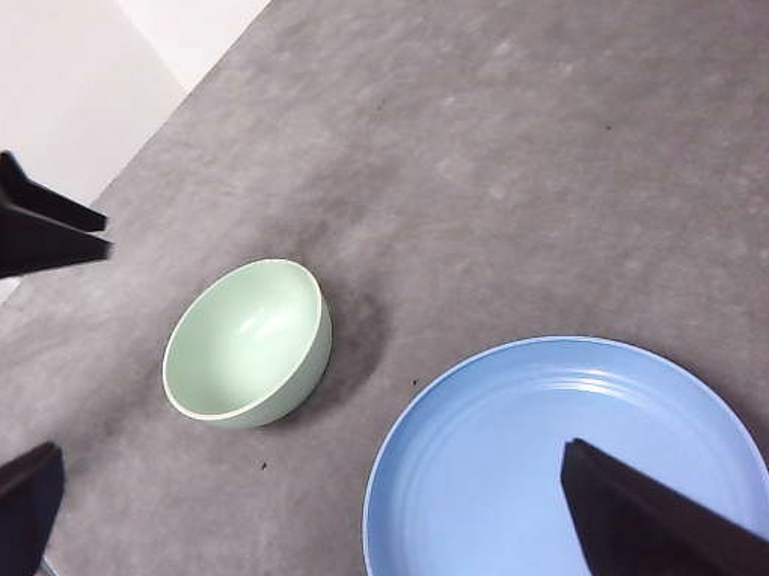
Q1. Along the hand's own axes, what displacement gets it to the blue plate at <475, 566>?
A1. It's 8.6 cm right, 19.1 cm down and 18.3 cm forward.

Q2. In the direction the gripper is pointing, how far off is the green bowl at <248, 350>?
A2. 39.5 cm in the pointing direction.

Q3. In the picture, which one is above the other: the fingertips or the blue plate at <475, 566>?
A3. The fingertips appear above the blue plate at <475, 566> in the picture.

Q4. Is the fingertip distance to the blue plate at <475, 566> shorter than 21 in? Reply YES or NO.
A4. YES

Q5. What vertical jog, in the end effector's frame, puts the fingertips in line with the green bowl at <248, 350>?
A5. The up/down offset of the green bowl at <248, 350> from the tool axis, in the end effector's frame, is 16.6 cm down.

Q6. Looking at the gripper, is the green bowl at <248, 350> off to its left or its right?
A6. Pretty sure it's left.

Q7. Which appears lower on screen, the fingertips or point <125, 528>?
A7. In the image, point <125, 528> appears lower than the fingertips.

